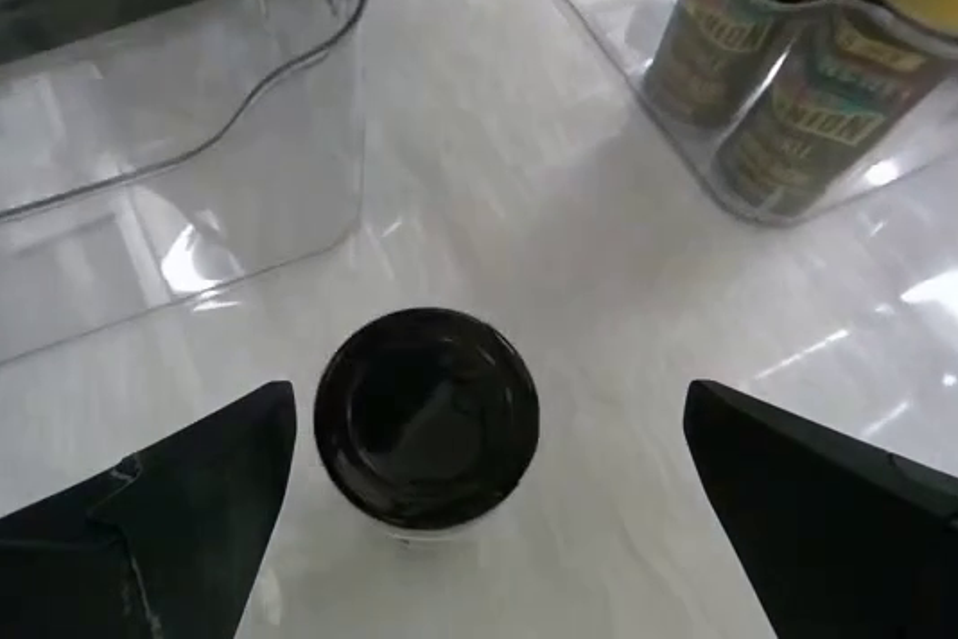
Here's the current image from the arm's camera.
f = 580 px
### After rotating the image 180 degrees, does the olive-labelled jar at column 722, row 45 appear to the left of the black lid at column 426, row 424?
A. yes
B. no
A

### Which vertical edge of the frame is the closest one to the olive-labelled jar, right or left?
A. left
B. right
B

